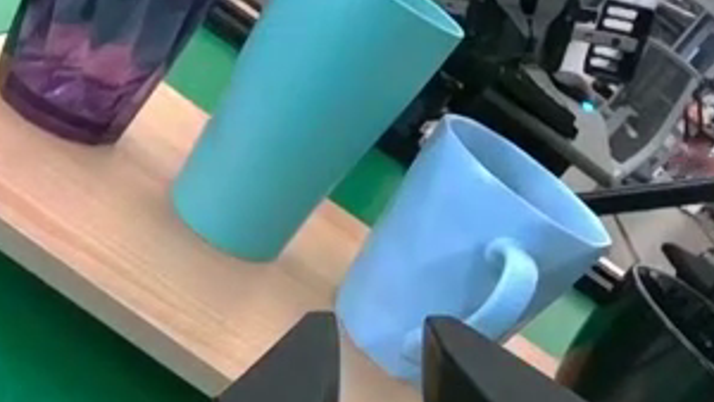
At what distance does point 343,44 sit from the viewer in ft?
0.97

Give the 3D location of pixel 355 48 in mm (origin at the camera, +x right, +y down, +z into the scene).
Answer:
(-1, -58, 296)

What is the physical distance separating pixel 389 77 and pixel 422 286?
0.09m

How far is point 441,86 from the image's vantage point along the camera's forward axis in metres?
0.75

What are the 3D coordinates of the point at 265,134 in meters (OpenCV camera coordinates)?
(-0.038, -0.027, 0.315)

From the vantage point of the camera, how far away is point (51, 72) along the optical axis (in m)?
0.32

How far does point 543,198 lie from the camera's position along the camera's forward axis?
1.202ft

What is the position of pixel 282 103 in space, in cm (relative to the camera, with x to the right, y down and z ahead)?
(-3.1, -3.9, 30.9)

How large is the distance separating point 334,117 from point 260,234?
6.6 centimetres

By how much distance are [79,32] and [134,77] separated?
3.0 cm

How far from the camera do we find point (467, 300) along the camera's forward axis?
0.32m

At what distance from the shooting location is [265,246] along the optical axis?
1.140ft

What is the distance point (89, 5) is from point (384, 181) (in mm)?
393

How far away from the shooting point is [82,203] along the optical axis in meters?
0.30

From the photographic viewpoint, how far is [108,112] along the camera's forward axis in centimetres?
33.5

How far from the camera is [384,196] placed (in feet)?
2.11

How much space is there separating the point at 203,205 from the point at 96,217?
5.1cm
